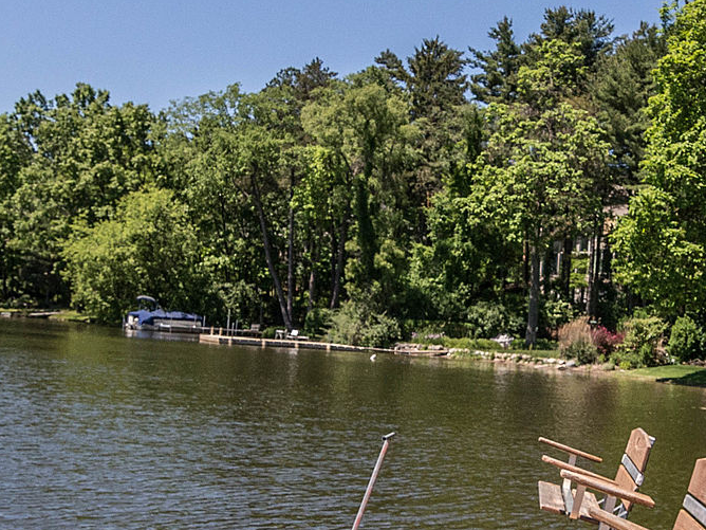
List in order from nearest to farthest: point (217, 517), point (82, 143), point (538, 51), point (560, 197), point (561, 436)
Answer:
point (217, 517) < point (561, 436) < point (560, 197) < point (538, 51) < point (82, 143)

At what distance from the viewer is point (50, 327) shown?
61967 mm

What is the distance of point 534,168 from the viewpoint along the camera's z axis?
2006 inches

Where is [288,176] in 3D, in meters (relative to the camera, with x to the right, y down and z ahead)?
(-3.69, -5.28, 63.56)

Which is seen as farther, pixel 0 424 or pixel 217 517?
pixel 0 424

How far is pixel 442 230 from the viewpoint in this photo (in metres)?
57.8

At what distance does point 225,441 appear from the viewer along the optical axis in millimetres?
18611

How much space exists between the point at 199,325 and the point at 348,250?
9.93 meters

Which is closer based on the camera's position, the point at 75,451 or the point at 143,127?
the point at 75,451

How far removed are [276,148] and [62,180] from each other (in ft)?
70.8

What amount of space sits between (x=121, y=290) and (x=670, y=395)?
44.3 m

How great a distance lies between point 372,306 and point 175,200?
20149 millimetres

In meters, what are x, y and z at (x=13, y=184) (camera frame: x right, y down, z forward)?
(-24.72, -5.80, 81.66)

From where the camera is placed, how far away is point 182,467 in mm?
15788

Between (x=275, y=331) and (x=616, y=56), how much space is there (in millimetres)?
24803

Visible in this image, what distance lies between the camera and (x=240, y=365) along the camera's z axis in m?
38.5

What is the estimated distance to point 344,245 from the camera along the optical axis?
207 ft

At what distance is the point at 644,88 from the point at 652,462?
39.7 meters

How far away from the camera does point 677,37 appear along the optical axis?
128 feet

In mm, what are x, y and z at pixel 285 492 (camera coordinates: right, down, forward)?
(-875, 3074, 14023)

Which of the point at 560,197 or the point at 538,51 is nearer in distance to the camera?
the point at 560,197

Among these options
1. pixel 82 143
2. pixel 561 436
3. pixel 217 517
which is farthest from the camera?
pixel 82 143

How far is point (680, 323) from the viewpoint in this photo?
42151mm
